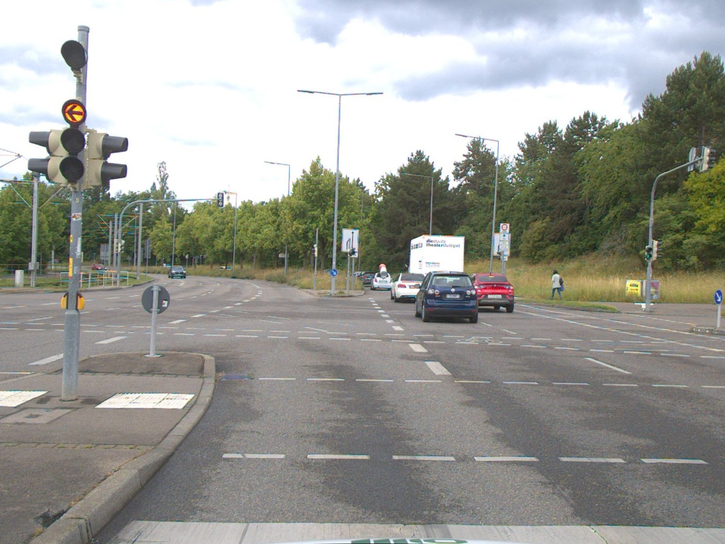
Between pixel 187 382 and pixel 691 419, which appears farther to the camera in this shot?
pixel 187 382

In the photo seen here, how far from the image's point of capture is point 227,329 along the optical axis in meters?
18.4

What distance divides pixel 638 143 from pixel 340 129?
2786 centimetres

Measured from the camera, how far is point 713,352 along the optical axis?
14488 millimetres

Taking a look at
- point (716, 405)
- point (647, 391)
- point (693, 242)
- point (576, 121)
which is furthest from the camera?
point (576, 121)

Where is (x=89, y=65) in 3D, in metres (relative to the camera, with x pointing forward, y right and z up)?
(7.79, -2.90, 2.09)

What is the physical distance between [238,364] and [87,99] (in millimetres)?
4759

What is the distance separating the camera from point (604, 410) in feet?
26.7

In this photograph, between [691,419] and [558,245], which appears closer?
[691,419]

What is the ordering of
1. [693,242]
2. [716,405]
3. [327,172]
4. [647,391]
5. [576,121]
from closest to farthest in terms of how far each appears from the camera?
[716,405] → [647,391] → [693,242] → [327,172] → [576,121]

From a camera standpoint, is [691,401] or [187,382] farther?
[187,382]

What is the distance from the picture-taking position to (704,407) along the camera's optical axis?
849 centimetres

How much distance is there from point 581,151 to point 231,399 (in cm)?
6529

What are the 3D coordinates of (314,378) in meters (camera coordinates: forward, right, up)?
(10.17, -0.67, -1.41)

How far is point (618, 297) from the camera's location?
38.5 metres

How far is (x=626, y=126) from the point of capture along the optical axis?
66334 millimetres

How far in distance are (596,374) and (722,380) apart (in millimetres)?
1752

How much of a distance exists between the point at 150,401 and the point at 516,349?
841cm

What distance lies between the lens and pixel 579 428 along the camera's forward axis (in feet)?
23.5

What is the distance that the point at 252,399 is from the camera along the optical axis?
8507mm

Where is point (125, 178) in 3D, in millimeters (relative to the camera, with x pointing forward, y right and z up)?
(7968, -2573, 966)

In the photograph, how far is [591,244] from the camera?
225ft

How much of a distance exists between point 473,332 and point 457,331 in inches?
16.4
